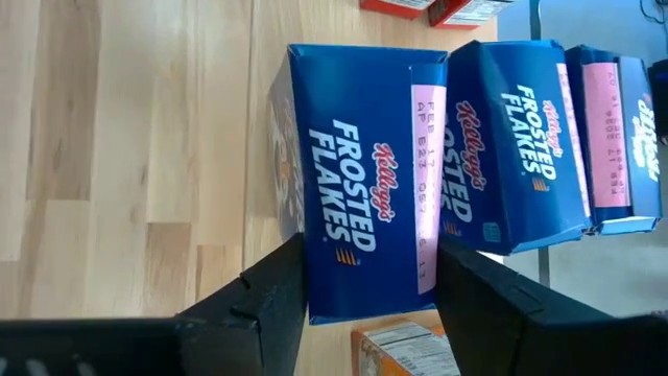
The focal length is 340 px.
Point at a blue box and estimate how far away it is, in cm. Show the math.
Location: (609, 74)
Edges: (605, 51), (632, 232)
Apparent size = √((632 - 605)² + (232 - 51)²) = 183 px
True size ≈ 7.1 cm
Depth = focal length × true size / apparent size = 340 × 7.1 / 183 = 13.2 cm
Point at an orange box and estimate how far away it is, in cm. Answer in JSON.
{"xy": [400, 349], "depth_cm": 18.0}
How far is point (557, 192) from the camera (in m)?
0.108
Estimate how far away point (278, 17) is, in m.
0.210
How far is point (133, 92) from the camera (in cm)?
30.9
